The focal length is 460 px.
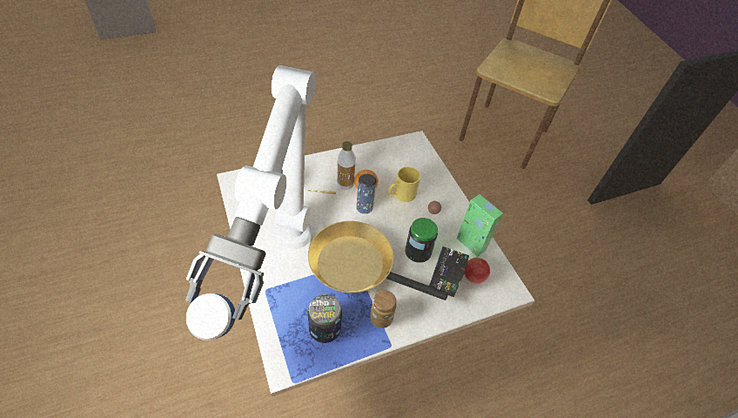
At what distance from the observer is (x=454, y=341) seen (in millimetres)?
1885

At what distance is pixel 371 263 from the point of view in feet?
4.35

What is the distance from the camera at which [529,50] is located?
8.134 ft

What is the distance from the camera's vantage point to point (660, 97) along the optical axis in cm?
190.6

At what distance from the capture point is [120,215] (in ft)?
7.10

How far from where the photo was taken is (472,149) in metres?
2.63

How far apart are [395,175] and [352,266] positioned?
1.289 feet

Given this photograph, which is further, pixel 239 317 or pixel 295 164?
pixel 295 164

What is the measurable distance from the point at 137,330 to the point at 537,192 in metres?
1.99

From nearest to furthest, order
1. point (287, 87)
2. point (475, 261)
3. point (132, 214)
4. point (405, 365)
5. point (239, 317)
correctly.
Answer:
point (239, 317), point (287, 87), point (475, 261), point (405, 365), point (132, 214)

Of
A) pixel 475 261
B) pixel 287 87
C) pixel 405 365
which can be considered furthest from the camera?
pixel 405 365

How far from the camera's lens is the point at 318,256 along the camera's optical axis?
1.33 meters

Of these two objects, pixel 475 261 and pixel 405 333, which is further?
pixel 475 261

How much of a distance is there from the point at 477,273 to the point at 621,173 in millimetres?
1426

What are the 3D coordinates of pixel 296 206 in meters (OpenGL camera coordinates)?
(-0.195, 0.006, -1.242)

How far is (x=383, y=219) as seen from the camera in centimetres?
143.9

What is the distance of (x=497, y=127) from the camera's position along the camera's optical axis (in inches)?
108.98

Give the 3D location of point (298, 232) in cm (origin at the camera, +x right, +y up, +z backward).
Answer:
(-20.2, -6.6, -131.5)

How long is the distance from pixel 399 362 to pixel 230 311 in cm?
110.3

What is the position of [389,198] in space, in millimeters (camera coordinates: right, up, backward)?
(66, 32, -1493)

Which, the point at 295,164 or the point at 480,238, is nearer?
the point at 295,164

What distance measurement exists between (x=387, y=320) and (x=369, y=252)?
24.0 cm

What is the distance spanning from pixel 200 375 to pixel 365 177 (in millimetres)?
1016
